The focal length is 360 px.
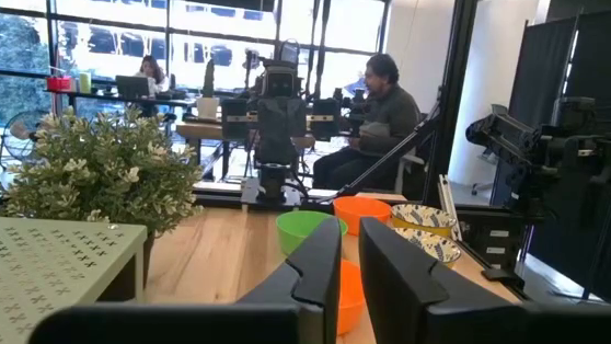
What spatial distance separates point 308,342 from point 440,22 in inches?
151.53

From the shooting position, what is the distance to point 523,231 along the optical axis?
2.688 ft

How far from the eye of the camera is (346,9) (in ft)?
11.457

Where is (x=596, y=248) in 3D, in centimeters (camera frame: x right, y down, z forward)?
(181.6, 47.6, 212.3)

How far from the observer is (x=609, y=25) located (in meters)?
2.112

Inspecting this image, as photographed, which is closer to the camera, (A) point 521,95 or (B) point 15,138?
(A) point 521,95

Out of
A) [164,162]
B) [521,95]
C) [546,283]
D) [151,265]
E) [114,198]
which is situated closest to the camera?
[114,198]

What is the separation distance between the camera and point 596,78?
7.074ft

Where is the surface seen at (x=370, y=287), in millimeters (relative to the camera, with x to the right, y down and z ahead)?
(17, 30, 90)

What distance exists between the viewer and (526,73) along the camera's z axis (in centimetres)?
273.1

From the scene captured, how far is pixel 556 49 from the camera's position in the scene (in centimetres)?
245.9

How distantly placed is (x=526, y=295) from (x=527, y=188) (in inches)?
15.27

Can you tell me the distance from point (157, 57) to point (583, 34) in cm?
359.3

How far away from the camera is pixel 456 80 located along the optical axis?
74.5 cm

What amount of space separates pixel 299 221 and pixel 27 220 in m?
0.412

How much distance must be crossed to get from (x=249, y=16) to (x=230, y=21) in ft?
0.623

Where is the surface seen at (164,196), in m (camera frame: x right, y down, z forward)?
(-0.148, 0.026, 0.380)

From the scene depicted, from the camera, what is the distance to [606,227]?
2.069 metres

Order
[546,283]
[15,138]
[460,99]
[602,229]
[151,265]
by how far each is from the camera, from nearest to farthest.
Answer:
[151,265] < [460,99] < [602,229] < [546,283] < [15,138]

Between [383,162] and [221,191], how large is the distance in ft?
1.227

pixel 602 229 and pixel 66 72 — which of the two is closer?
pixel 602 229

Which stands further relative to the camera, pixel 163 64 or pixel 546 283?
pixel 163 64

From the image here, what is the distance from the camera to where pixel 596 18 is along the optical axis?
2.197 meters
